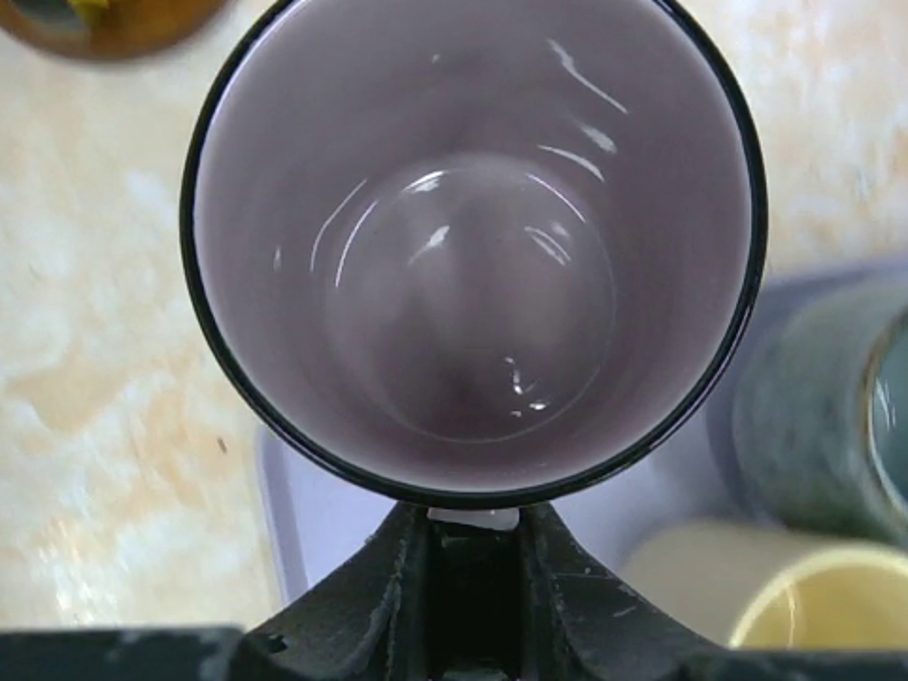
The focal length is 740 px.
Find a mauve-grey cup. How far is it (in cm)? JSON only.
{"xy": [474, 219], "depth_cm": 13.8}
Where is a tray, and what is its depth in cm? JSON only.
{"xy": [688, 480], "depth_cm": 28.9}
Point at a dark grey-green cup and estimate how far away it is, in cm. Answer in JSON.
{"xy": [903, 410], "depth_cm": 28.6}
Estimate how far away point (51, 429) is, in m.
0.26
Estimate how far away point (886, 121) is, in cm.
31.2
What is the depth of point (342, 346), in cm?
13.4
